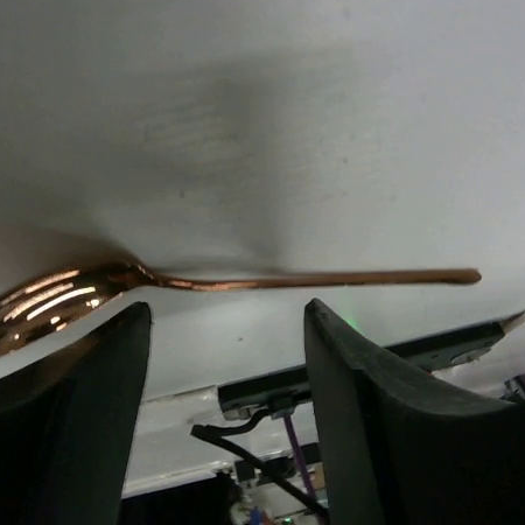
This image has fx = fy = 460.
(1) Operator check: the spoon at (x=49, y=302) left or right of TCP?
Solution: I'd say left.
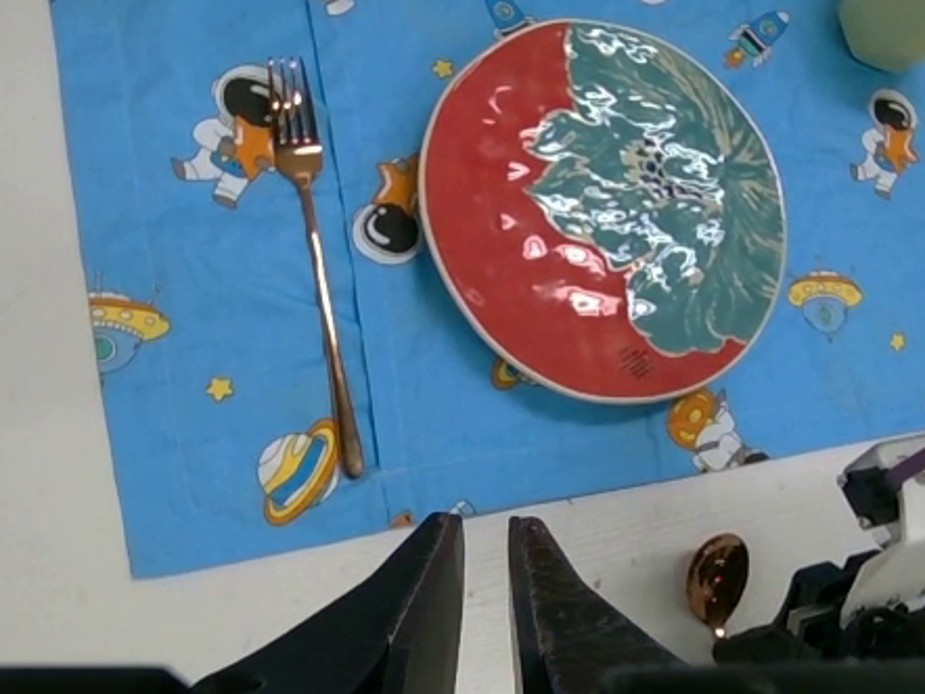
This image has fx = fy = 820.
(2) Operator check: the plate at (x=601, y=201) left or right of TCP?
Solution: I'd say right.
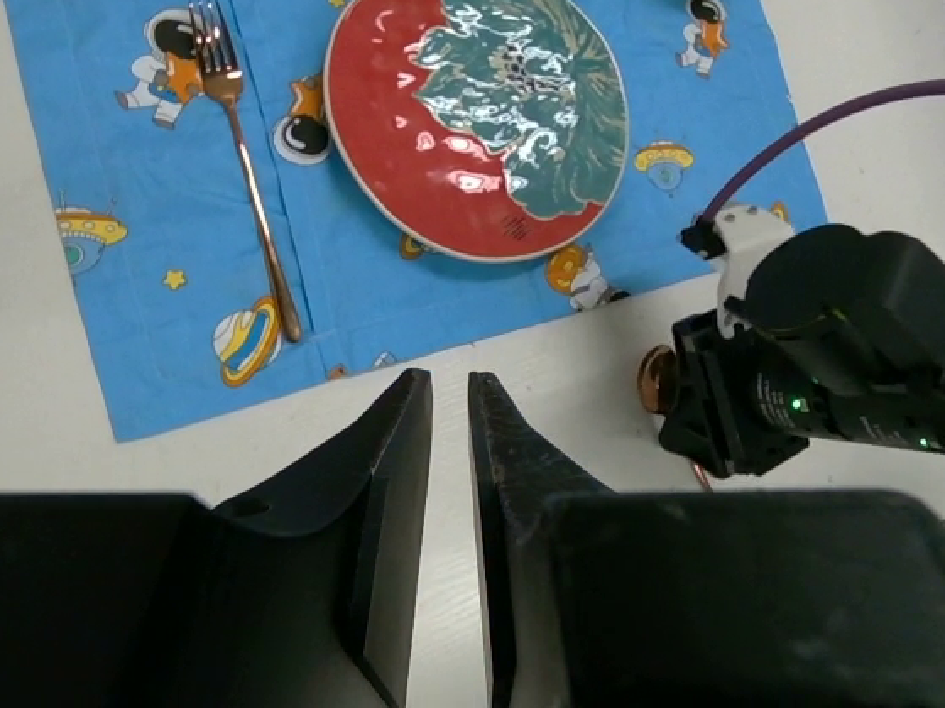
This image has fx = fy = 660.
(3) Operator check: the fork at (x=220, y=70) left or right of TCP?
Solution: I'd say left.
